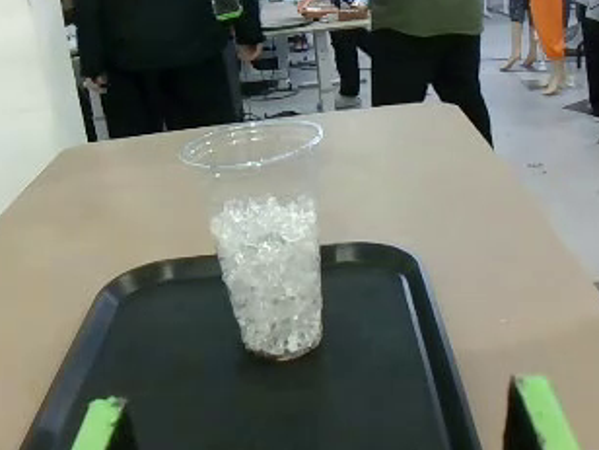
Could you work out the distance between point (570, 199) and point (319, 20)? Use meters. Approx. 1.32 m
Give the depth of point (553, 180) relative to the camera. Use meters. Approx. 3.06 m
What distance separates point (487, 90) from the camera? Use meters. Approx. 4.51 m
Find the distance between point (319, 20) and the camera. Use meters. Approx. 3.00 m
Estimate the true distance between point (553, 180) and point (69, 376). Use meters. Approx. 2.93 m
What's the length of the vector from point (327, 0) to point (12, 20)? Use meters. Approx. 1.79 m
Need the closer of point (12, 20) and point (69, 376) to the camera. Point (69, 376)
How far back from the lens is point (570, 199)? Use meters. Approx. 2.85 m
